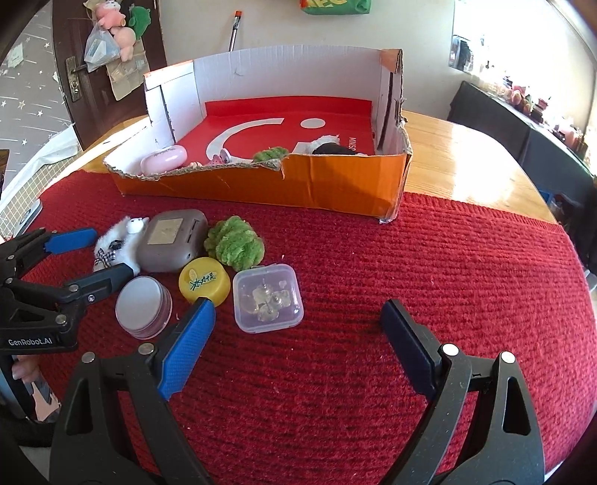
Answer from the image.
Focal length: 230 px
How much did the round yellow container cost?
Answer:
Can't tell from the photo.
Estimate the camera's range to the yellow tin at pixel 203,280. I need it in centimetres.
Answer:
11.0 cm
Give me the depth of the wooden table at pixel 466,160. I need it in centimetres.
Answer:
23.4 cm
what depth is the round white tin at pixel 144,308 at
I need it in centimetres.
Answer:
9.5 cm
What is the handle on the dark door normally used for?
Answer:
It is used to open and close the door.
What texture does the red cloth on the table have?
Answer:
It has a ribbed, knitted-looking texture.
